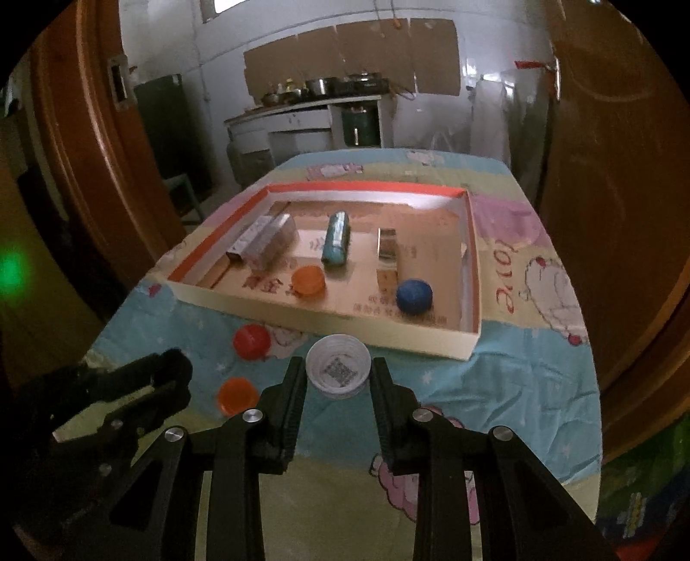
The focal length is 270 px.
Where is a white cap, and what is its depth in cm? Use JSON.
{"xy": [339, 361], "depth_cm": 12.1}
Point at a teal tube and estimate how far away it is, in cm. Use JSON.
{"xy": [334, 256], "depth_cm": 25.6}
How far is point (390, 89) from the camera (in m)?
1.48
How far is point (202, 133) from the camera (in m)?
2.18
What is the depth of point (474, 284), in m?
0.19
